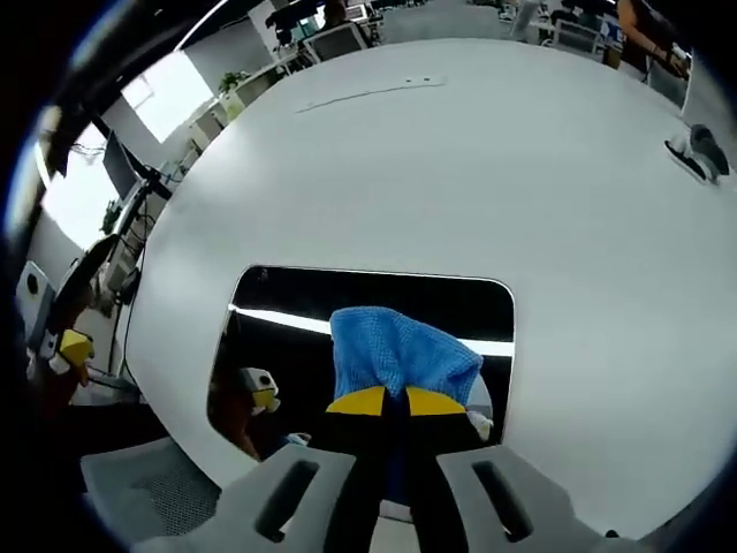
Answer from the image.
How far off is the surface at 514,386 from whoever took this picture? Answer: about 11.4 cm
between the surface at 486,123 and the surface at 220,189 which is further from camera Answer: the surface at 220,189
What distance separates the surface at 468,237 from the camera? Answer: about 16.4 cm
How far does the camera sit from the surface at 504,408? Answer: about 10.6 cm
What's the range from the camera to the surface at 348,410? Answer: about 8.5 cm
From the camera, how far is the surface at 572,317? Answer: about 11.8 cm
